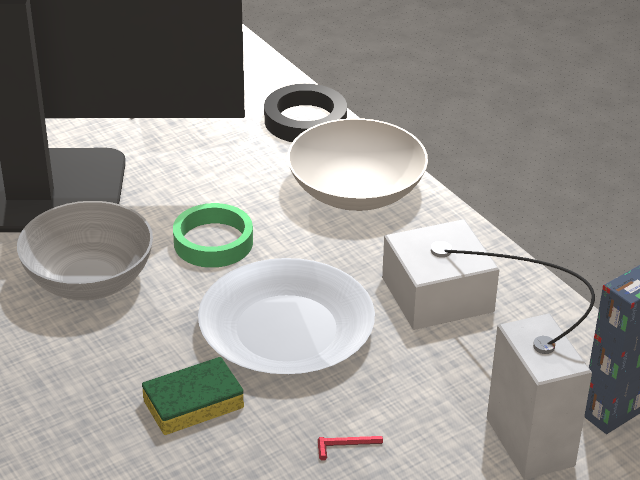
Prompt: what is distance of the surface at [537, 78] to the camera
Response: 3.25 m

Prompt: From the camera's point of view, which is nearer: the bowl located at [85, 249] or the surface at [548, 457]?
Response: the surface at [548, 457]

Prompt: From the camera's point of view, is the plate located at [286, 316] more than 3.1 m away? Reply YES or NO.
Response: NO

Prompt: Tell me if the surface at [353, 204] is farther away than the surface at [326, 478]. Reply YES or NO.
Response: YES

